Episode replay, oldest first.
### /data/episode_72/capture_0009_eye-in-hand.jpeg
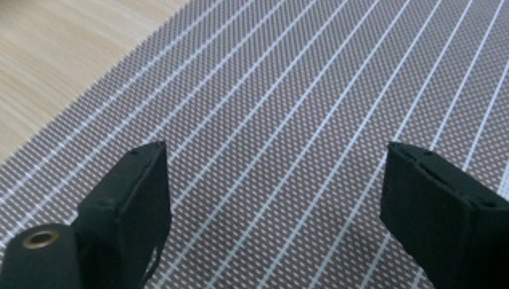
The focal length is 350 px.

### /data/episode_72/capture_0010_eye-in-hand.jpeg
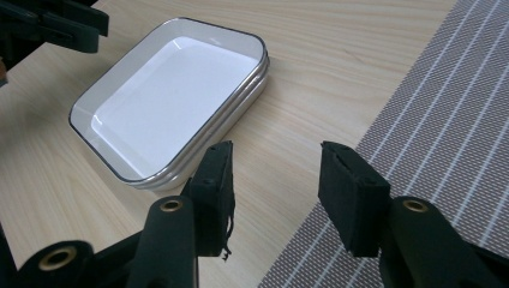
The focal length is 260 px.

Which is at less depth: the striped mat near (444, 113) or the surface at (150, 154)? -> the striped mat near (444, 113)
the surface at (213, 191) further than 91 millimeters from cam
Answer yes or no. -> no
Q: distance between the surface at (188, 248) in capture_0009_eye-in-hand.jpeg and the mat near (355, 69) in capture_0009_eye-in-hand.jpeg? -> 99 millimeters
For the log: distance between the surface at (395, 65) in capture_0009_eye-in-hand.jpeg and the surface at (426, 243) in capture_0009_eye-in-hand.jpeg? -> 94 millimeters
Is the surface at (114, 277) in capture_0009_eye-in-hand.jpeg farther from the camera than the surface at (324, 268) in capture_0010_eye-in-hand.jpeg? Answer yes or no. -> no
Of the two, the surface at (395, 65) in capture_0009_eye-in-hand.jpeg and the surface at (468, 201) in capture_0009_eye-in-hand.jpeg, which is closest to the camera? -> the surface at (468, 201) in capture_0009_eye-in-hand.jpeg
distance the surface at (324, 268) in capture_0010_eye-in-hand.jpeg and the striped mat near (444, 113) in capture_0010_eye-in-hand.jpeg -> 124 millimeters
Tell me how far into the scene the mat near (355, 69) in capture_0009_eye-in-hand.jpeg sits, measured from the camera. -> 149 millimeters
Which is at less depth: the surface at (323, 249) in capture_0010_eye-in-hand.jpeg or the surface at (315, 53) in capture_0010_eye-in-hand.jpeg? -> the surface at (323, 249) in capture_0010_eye-in-hand.jpeg
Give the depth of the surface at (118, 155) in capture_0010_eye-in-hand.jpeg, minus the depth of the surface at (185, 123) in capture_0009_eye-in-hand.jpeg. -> 86 millimeters
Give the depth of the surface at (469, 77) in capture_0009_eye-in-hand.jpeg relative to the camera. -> 148 millimeters
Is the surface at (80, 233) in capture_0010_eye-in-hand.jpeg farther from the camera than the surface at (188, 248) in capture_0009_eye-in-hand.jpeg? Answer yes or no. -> yes
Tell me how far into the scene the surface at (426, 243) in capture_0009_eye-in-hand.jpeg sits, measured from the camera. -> 79 millimeters
